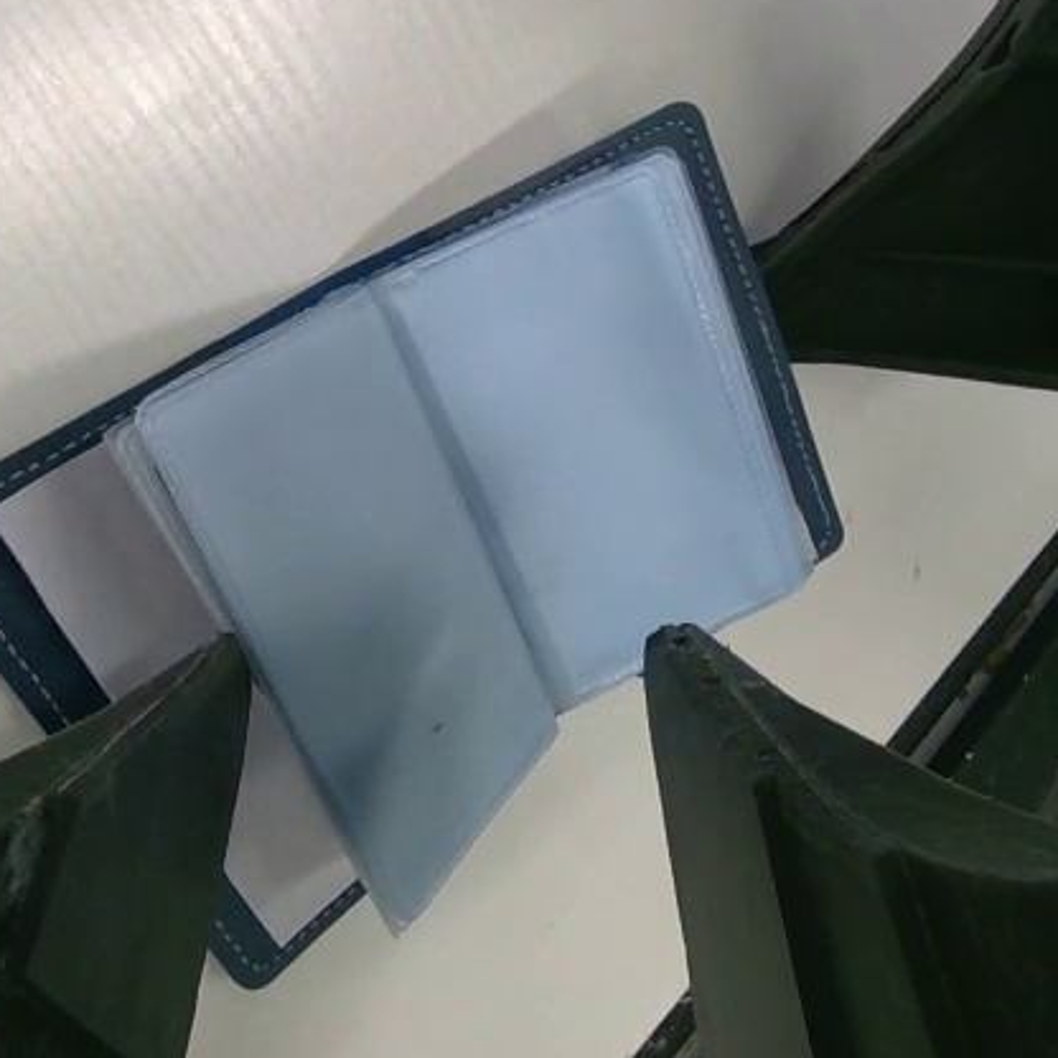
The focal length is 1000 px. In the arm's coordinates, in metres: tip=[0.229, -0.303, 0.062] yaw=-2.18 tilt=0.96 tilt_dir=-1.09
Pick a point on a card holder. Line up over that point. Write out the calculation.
Card holder: at (441, 448)
Where the gripper would land: (397, 631)
Error right in the image ≈ 0.010 m
Error up in the image ≈ 0.029 m
Image right, in the arm's axes = (cos(yaw), sin(yaw)) = (cos(-2.18), sin(-2.18)) = (-0.572, -0.820)
Image up, in the arm's axes = (-sin(yaw), cos(yaw)) = (0.820, -0.572)
Move = error right × image right + error up × image up = 0.010 × (-0.572, -0.820) + 0.029 × (0.820, -0.572) = (0.018, -0.025) m
New position = tip + move = (0.229, -0.303) + (0.018, -0.025) = (0.247, -0.328) m
Length of the move = √(0.018² + (-0.025)²) = 0.031 m
Lined up before the move (within 0.02 m)? 0.031 ≥ 0.02, so no
